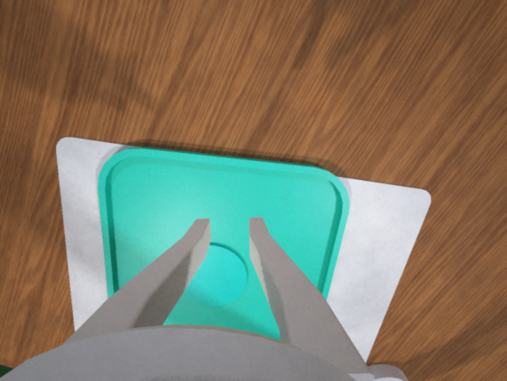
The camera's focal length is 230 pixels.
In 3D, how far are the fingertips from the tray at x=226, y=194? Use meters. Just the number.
0.145

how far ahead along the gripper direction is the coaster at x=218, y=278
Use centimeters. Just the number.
13.2

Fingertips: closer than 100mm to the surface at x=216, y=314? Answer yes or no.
no

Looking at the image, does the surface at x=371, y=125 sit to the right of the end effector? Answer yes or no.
yes

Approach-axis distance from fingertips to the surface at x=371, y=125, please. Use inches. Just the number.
5.7

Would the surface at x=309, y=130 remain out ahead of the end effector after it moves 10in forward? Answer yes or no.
no

